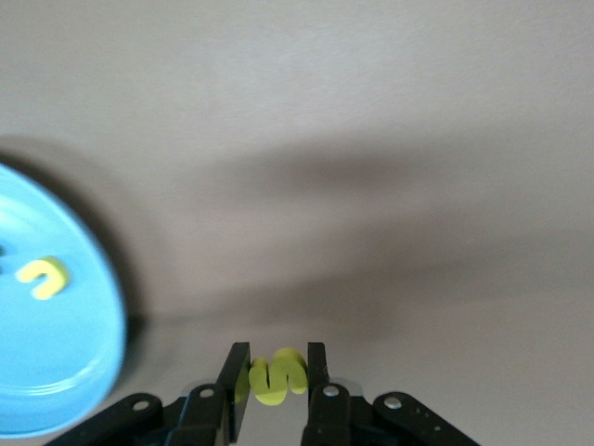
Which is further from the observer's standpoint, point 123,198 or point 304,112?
point 123,198

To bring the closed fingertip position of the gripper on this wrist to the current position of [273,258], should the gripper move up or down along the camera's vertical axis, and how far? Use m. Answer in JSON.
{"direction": "up", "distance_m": 0.043}

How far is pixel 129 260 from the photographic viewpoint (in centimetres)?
22.7

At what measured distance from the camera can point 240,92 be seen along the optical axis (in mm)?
194

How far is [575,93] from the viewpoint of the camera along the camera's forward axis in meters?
0.183

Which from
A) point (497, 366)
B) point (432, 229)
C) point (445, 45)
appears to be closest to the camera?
point (445, 45)

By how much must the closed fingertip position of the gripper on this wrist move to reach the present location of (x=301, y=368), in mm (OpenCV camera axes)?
(11, -4, -16)

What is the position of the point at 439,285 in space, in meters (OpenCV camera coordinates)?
(0.085, 0.036, 0.219)

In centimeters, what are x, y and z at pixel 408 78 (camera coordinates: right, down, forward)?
(5.7, -7.7, 18.6)

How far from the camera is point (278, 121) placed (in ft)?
0.647

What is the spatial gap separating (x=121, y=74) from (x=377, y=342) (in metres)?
0.220

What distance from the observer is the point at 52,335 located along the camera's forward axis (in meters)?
0.240

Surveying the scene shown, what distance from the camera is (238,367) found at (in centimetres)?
13.8

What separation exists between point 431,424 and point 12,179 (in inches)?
9.11

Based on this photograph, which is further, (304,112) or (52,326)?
(52,326)

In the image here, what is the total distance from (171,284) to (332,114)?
5.69 inches

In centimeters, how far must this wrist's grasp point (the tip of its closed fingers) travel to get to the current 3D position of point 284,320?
6.8

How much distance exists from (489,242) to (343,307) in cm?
9.5

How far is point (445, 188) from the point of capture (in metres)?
0.201

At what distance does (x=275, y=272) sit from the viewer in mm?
223

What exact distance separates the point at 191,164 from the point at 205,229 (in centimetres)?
3.9

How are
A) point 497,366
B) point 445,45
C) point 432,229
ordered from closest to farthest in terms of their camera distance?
1. point 445,45
2. point 432,229
3. point 497,366

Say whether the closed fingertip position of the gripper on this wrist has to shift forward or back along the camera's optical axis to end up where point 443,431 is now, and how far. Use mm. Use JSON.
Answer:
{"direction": "back", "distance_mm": 69}

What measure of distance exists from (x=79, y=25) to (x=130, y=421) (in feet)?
0.648

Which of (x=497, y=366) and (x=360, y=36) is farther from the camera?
(x=497, y=366)

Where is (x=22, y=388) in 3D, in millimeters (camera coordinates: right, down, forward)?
(-195, 114, 252)

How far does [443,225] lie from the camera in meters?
0.208
